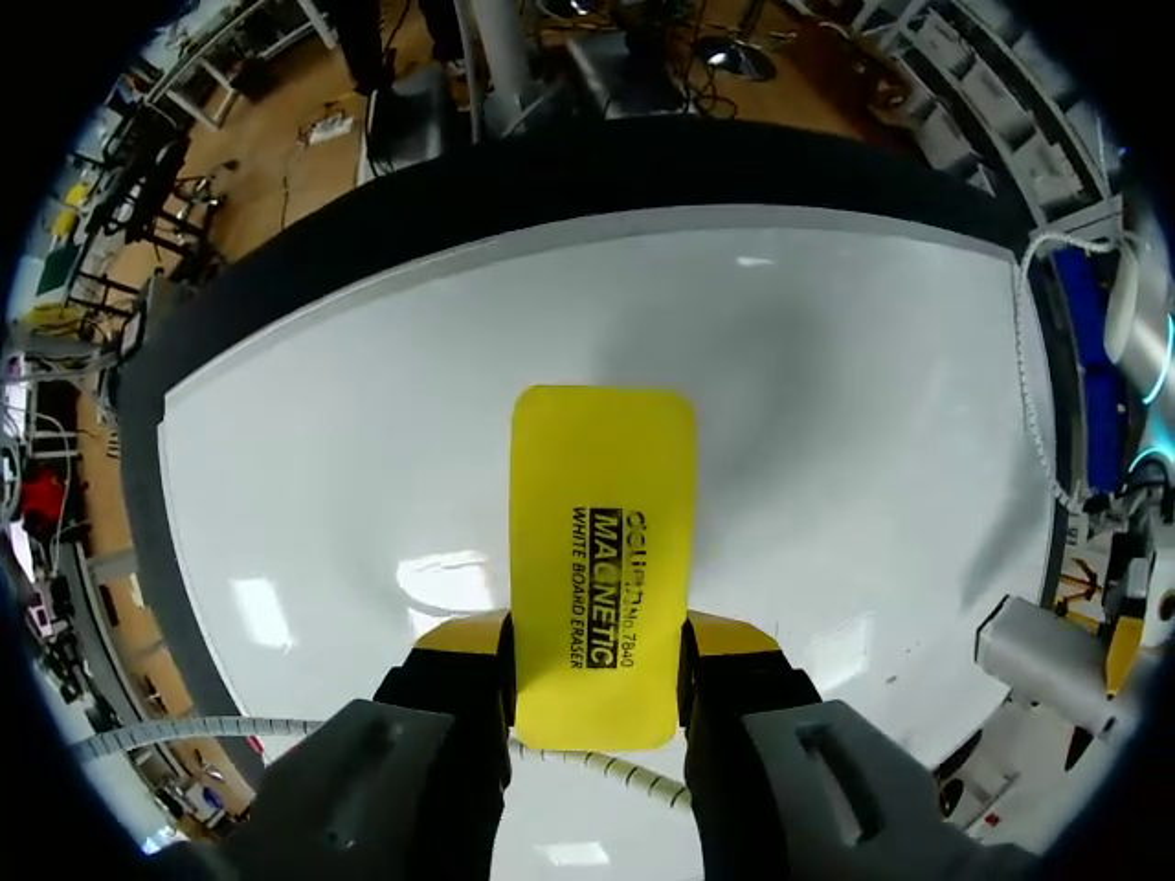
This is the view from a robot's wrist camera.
> The yellow eraser: how wide? In inches, please. Just the number.
1.7
> What depth does the camera see the yellow eraser at? In inches, please. Just the number.
3.5
